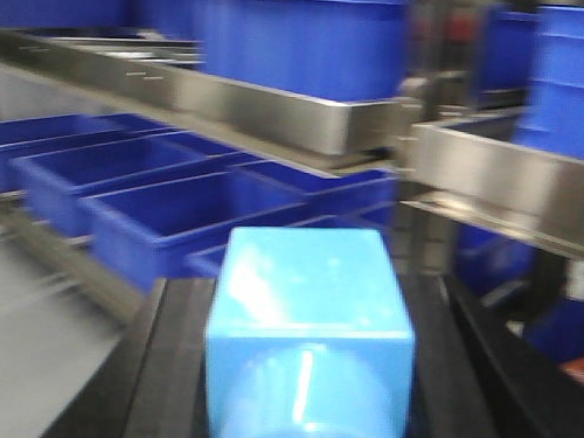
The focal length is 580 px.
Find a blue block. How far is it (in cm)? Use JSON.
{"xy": [310, 339], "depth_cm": 8.6}
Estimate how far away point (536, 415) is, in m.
0.073
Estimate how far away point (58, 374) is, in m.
1.590
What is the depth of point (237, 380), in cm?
8.4
